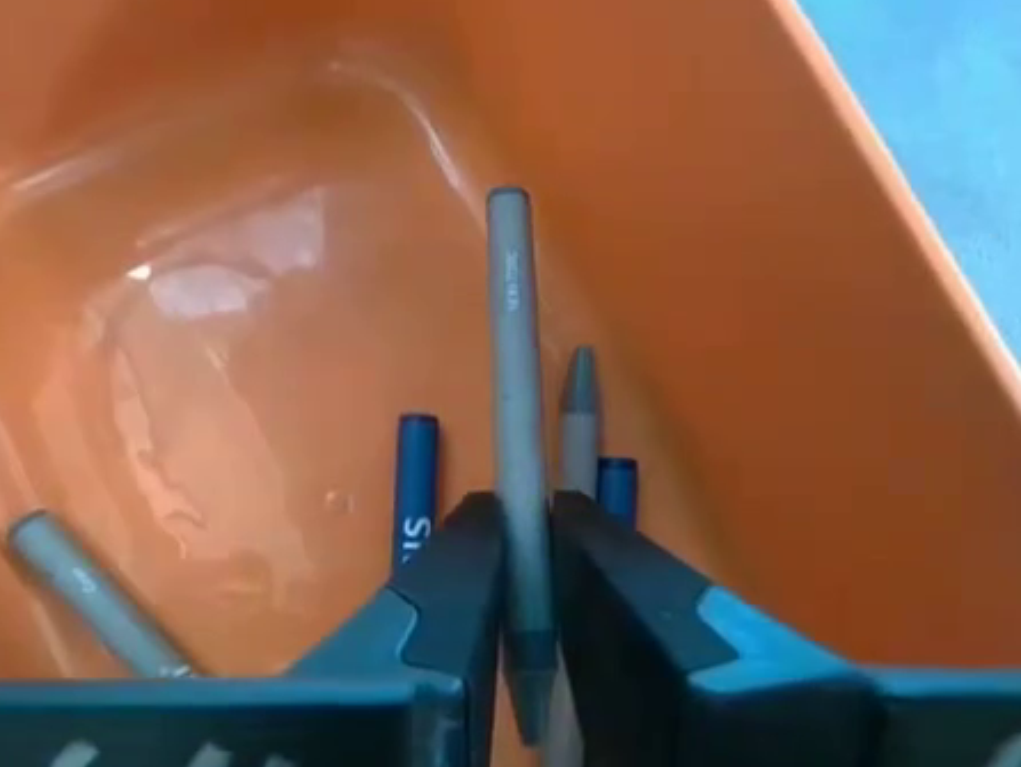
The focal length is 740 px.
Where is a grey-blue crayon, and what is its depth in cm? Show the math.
Position in the image: (511, 241)
Edges: (508, 188), (535, 743)
Apparent span = √((535 − 508)² + (743 − 188)²) = 556 px
True span ≈ 8.3 cm
Distance from the camera = focal length × true span / apparent span = 740 × 8.3 / 556 = 11.0 cm
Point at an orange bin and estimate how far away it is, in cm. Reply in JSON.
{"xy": [99, 211], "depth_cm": 14.2}
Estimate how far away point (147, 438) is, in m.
0.140
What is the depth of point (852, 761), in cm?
3.7
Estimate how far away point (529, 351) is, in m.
0.112
